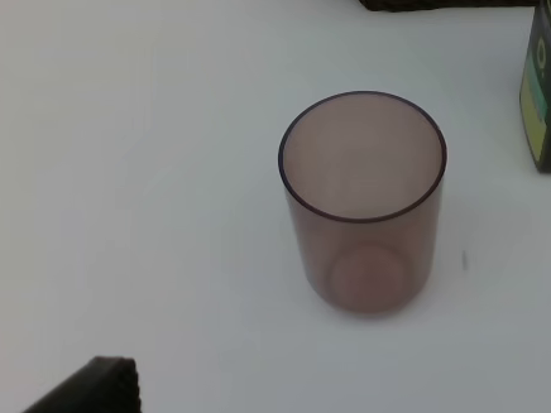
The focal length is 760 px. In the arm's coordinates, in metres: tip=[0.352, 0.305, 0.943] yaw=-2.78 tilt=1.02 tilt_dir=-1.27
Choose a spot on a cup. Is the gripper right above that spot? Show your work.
Cup: pixel (363, 202)
Going straight down, the gripper lands: below the image
Gap right in the image ≈ 0.018 m
Gap up in the image ≈ 0.163 m
Image right, in the arm's axes = (cos(yaw), sin(yaw)) = (cos(-2.78), sin(-2.78)) = (-0.935, -0.354)
Image up, in the arm's axes = (-sin(yaw), cos(yaw)) = (0.354, -0.935)
Move = gap right × image right + gap up × image up = 0.018 × (-0.935, -0.354) + 0.163 × (0.354, -0.935) = (0.041, -0.159) m
New position = tip + move = (0.352, 0.305) + (0.041, -0.159) = (0.393, 0.146) m
Length of the move = √(0.041² + (-0.159)²) = 0.164 m
Lined up (within 0.02 m)? 0.164 ≥ 0.02, so no
